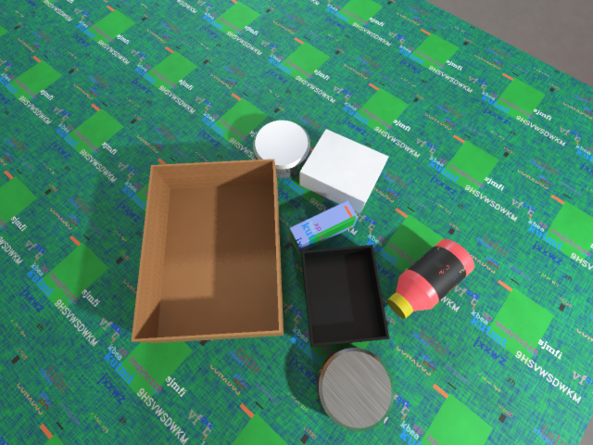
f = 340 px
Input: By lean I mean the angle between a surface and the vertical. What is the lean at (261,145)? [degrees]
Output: 90
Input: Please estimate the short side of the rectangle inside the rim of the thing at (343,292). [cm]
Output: 8.7
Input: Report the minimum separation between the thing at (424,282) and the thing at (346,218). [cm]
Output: 9.1
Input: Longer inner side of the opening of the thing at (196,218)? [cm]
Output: 21.3
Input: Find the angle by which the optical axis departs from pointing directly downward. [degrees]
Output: 21
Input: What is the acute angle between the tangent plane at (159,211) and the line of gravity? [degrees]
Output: 0
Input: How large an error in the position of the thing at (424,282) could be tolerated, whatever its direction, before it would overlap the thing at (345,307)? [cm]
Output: 0.8
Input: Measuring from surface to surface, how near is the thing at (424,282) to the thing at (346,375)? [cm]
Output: 5.7
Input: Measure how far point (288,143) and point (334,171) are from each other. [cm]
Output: 8.3
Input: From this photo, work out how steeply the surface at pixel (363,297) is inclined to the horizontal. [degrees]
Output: 0
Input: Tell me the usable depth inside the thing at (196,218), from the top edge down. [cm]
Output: 6.5
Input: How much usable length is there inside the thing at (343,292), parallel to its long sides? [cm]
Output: 11.0
